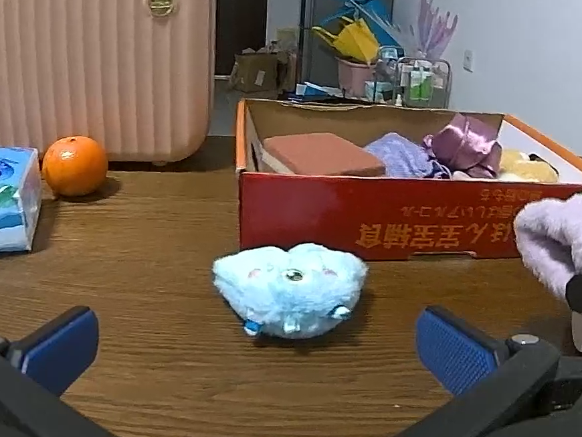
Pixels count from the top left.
Prompt: Compared with the light blue plush toy at column 304, row 290, which side is the pink case at column 62, row 34 on in the image, left or right?
Response: Left

Prompt: To bring the red cardboard box at column 370, row 218 to the pink case at column 62, row 34, is the motion to the right or to the left in the image?
Response: Left

Prompt: In image coordinates, must the pink case at column 62, row 34 move up or down to reach the red cardboard box at column 370, row 218?
Response: Down

Prompt: Does moving the light blue plush toy at column 304, row 290 to where the pink case at column 62, row 34 is mean moving it farther from the camera or closer to the camera?
Response: Farther

